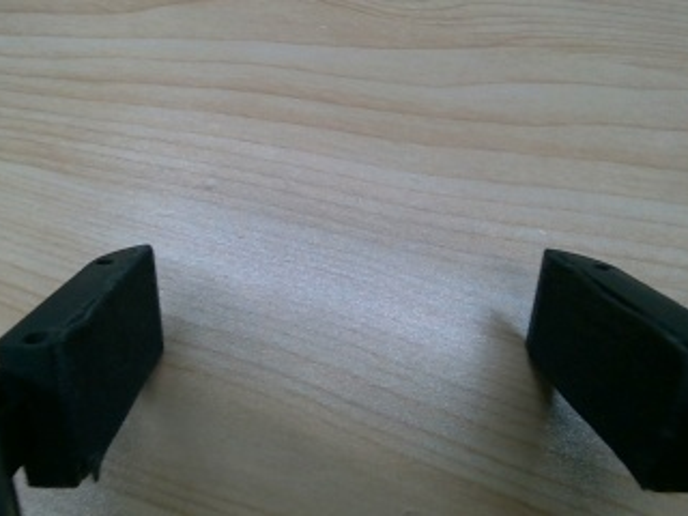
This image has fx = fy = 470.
Along the viewing direction, how far away is the point at (347, 46)? Report lengths in inches. Round it.
Answer: 6 in
Find the distance between the point at (437, 22) and the camera. Report lengths in inches. Round it.
Answer: 6 in
Give the depth of the point at (11, 297) relative to the camera. Report lengths in inches. Round it.
Answer: 4 in
Depth estimate for the point at (267, 375), please. Report lengths in inches. Round it.
Answer: 4 in
